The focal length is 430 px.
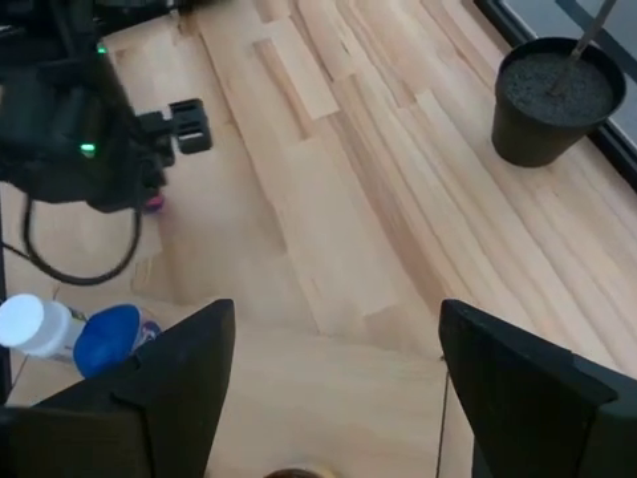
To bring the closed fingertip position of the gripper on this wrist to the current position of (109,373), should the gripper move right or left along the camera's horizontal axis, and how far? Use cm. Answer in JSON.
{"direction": "left", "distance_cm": 3.9}

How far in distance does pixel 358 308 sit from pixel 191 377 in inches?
15.57

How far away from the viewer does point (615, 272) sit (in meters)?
0.458

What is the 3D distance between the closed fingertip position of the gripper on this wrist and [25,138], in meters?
0.241

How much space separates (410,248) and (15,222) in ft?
1.643

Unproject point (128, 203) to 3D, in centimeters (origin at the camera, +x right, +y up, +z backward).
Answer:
(-16.0, 3.0, -35.6)

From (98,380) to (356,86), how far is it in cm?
58.2

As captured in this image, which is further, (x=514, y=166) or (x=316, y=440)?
(x=514, y=166)

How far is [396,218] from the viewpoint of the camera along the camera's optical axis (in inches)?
19.79

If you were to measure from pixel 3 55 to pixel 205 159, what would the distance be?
0.303 metres

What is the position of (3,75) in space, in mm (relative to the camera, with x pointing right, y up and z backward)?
(-197, 102, -260)

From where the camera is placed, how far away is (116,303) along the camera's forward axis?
0.434m

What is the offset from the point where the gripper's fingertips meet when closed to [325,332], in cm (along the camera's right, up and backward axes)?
(0.1, -7.9, -34.3)

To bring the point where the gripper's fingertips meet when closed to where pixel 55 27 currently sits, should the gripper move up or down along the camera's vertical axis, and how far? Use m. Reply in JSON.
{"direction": "up", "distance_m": 0.150}

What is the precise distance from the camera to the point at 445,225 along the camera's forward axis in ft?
1.624

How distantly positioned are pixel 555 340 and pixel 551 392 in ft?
1.388

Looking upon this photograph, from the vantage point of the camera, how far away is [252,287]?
47.9cm

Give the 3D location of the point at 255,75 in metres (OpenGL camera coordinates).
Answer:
(-0.091, 0.235, -0.617)

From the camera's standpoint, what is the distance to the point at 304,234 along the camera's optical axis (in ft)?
1.649

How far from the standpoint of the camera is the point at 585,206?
492mm

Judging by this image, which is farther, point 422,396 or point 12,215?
point 12,215

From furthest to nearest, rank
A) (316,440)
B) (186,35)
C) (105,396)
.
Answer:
(186,35) > (316,440) > (105,396)

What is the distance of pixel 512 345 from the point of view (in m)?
0.079

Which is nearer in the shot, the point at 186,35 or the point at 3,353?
the point at 3,353

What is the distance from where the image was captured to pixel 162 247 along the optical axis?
50.8 cm

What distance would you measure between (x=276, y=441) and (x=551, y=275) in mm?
327

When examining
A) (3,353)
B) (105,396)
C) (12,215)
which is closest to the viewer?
(105,396)
